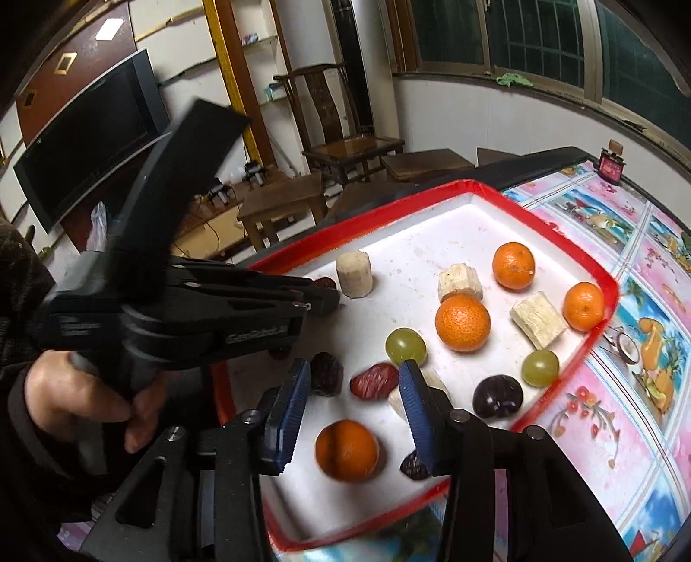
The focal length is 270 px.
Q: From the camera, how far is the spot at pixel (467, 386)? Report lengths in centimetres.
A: 15 centimetres, roughly.
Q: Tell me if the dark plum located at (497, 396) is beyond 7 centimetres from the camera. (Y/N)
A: Y
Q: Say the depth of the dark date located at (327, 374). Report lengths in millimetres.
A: The depth is 154 millimetres.
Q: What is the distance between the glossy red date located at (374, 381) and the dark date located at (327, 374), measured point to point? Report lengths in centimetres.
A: My estimate is 3 centimetres.
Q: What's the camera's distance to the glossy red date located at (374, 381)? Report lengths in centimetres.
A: That's 14 centimetres.
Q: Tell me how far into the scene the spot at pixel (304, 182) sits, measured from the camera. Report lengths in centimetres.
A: Looks like 108 centimetres.
